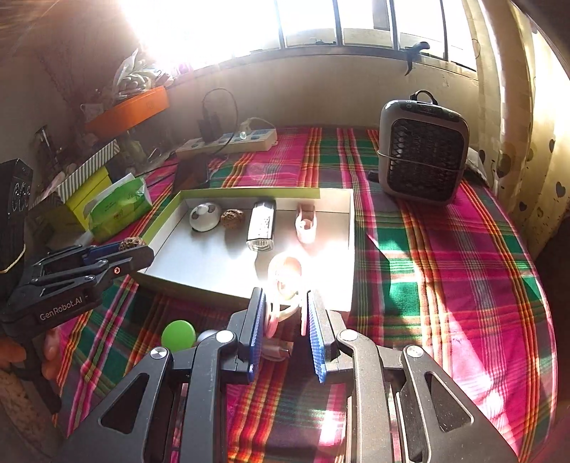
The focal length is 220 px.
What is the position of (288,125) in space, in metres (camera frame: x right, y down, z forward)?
(0.013, -0.303, 0.530)

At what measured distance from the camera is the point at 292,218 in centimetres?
26.4

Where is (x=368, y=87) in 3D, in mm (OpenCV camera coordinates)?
(205, -365, 406)

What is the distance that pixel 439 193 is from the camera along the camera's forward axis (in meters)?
0.22

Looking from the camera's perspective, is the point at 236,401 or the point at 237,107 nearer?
the point at 236,401

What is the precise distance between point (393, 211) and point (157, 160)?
0.61 metres

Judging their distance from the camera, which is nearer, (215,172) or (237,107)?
(215,172)

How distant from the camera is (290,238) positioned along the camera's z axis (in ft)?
0.80

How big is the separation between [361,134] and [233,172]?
304mm

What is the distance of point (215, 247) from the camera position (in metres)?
0.25

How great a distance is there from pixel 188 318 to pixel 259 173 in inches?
10.06

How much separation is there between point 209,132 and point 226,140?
0.168 feet

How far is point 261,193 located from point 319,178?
108mm

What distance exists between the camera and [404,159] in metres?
0.22

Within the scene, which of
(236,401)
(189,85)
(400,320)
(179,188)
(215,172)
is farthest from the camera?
(189,85)

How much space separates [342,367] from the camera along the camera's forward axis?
0.204 feet

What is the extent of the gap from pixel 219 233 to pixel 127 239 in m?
0.12

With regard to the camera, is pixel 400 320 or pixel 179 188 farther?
pixel 179 188

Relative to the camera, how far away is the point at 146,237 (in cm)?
23.5

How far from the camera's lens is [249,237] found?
22.3cm

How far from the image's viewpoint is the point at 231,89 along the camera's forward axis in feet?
1.57

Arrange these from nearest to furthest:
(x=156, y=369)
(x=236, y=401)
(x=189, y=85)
(x=156, y=369) < (x=236, y=401) < (x=189, y=85)

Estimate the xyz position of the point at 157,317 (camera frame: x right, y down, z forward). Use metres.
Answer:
(-0.133, 0.083, 0.193)
